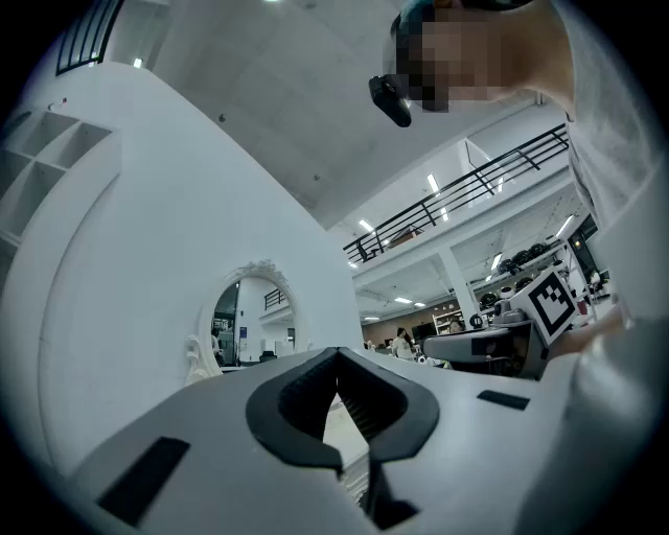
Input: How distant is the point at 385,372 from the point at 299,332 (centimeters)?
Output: 87.1 centimeters
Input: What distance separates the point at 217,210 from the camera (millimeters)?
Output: 730 millimeters
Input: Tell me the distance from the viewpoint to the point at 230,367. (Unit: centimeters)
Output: 53.8 centimeters
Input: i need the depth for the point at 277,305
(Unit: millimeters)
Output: 848 millimeters
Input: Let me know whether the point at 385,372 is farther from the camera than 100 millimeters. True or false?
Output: false
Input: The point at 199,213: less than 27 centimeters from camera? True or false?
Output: false
